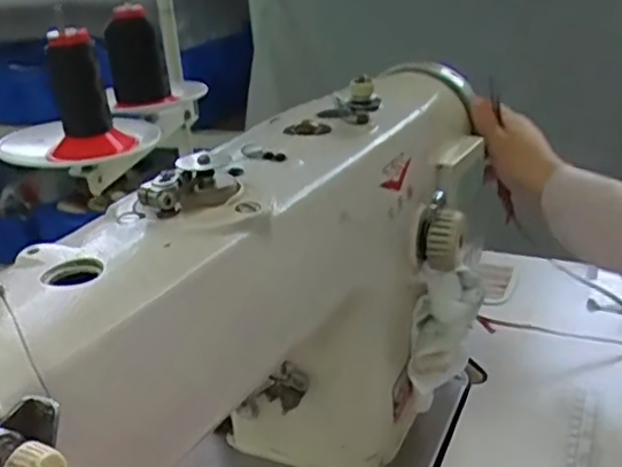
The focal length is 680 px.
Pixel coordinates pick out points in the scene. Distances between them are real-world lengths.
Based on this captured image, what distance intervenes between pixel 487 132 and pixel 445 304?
0.182m

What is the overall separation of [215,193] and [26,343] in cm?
12.1

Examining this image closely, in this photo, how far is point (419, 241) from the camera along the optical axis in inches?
18.26

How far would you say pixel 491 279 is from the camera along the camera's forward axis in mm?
675

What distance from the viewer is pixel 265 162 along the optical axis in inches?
13.78

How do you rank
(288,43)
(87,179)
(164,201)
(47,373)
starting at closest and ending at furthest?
(47,373) → (164,201) → (87,179) → (288,43)

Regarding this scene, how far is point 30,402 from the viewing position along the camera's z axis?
0.633 ft

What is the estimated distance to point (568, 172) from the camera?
54.2 centimetres

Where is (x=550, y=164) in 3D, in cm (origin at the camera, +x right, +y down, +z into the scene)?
(19.4, -5.6, 54.7)

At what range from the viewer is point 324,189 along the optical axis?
1.121 feet

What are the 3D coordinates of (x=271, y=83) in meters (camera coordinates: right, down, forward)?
(-0.087, -0.329, 1.485)

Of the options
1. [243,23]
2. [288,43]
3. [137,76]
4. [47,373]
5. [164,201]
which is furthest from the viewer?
[243,23]

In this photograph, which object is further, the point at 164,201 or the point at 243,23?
the point at 243,23

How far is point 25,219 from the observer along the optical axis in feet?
6.929

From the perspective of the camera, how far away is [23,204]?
2.098 metres

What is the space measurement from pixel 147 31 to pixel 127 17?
0.020m

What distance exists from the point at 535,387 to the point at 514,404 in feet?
0.086

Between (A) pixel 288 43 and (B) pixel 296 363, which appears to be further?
(A) pixel 288 43

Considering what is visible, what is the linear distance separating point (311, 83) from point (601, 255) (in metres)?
0.882

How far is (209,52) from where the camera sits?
159.8 cm

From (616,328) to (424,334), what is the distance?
24.6 centimetres

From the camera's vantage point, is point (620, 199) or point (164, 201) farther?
point (620, 199)

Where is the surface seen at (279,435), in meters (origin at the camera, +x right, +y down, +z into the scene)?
(-0.021, 0.135, 0.460)
